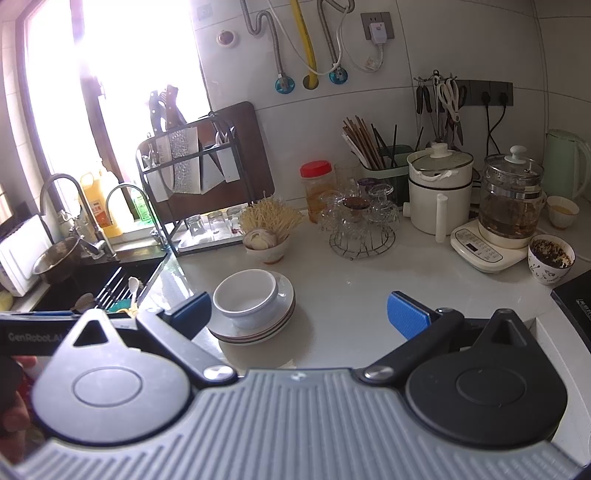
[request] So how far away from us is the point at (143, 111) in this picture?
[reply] Approximately 83.0 cm.
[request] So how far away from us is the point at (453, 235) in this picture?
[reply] Approximately 56.1 cm.
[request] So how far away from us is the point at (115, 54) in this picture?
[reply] Approximately 70.2 cm.
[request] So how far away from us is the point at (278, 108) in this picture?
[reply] Approximately 75.2 cm.
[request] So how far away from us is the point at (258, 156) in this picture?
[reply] Approximately 77.2 cm.
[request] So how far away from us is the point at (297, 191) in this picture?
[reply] Approximately 87.3 cm.
